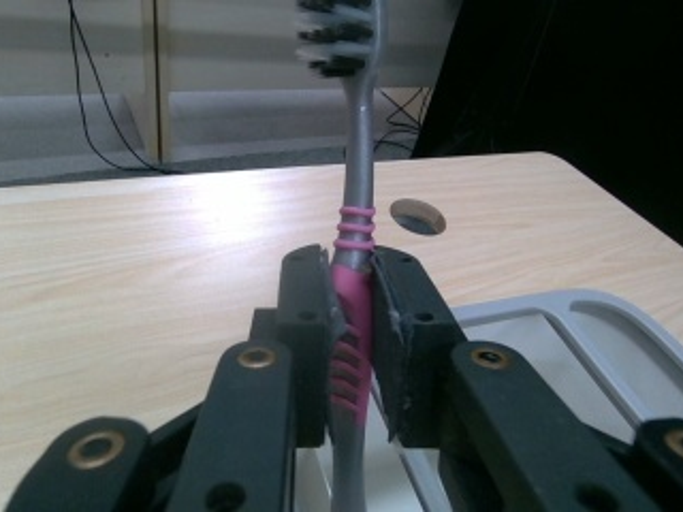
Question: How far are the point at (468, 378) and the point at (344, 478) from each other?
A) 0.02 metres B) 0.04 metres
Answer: B

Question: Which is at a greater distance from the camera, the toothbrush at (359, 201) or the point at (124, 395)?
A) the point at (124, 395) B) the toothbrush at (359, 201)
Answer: A

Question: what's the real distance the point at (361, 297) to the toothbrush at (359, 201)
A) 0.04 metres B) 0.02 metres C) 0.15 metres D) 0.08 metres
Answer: B

